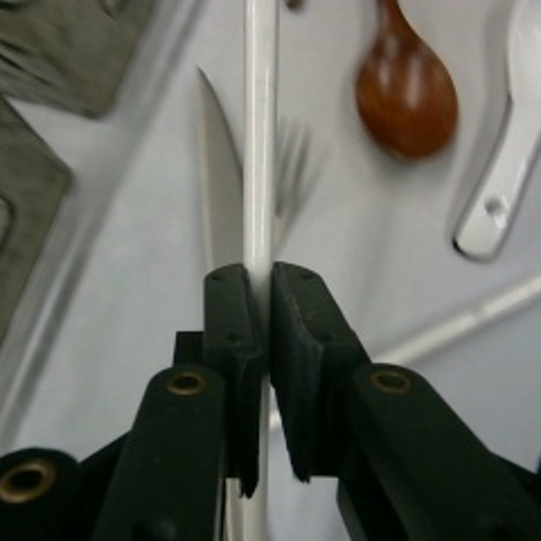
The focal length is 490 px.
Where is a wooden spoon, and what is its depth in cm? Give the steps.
Position in the image: (406, 95)
Edges: (358, 109), (435, 57)
Span in the image = sqrt((435 - 358)^2 + (109 - 57)^2) = 93 px
True span ≈ 4.0 cm
Distance from the camera = focal length * true span / span in the image = 490 * 4.0 / 93 = 21.1 cm
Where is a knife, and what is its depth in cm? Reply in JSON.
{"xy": [219, 174], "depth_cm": 21.4}
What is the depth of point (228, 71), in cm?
24.0
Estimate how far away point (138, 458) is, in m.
0.057
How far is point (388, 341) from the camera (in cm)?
19.6
